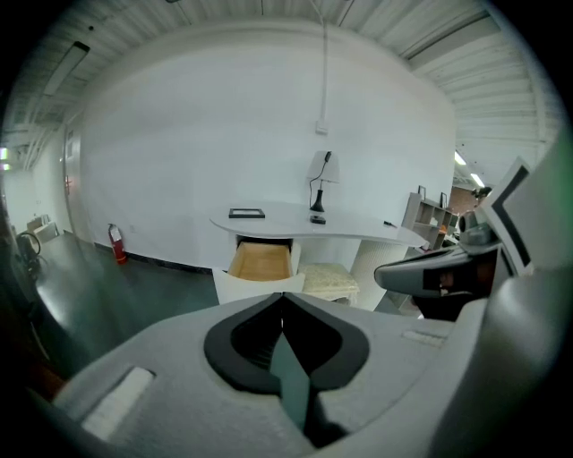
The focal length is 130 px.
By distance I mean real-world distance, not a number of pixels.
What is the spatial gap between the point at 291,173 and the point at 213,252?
940 mm

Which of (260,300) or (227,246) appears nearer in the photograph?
(260,300)

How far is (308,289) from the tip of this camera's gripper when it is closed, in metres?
0.638

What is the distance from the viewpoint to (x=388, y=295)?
116.8 centimetres

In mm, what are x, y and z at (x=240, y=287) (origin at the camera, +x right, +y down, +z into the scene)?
(-111, 154, 317)

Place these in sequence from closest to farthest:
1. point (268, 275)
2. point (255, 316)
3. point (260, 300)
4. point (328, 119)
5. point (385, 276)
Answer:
point (255, 316)
point (260, 300)
point (385, 276)
point (268, 275)
point (328, 119)

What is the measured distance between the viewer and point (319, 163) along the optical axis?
0.724 m

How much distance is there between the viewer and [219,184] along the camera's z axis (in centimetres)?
93.3

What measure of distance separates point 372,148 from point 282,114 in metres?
0.755

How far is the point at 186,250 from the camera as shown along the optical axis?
1100 mm

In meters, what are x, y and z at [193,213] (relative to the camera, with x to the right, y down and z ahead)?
(-0.743, -0.113, 0.990)

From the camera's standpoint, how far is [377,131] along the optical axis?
847 millimetres

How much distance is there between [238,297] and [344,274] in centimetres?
69.1

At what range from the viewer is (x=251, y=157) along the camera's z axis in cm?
88.7

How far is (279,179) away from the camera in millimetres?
951

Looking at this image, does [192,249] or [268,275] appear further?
[192,249]

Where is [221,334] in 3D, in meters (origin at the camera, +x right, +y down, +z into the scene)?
(-0.027, 0.047, 0.047)

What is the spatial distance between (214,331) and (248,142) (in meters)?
1.055

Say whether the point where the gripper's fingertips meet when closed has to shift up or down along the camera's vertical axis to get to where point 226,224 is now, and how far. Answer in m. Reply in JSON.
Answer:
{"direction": "up", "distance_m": 0.064}

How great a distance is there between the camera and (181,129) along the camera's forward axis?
0.758 metres

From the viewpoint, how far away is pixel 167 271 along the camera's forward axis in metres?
1.115

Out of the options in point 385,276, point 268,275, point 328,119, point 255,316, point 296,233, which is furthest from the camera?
point 328,119

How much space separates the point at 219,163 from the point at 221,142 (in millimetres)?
153

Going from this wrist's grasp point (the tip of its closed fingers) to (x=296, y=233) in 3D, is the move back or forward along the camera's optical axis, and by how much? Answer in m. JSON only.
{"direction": "forward", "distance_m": 0.363}

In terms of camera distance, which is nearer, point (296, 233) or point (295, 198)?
point (296, 233)

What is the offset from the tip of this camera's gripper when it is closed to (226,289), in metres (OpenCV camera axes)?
(-0.164, 0.115, 0.219)

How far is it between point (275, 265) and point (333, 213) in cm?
51.1
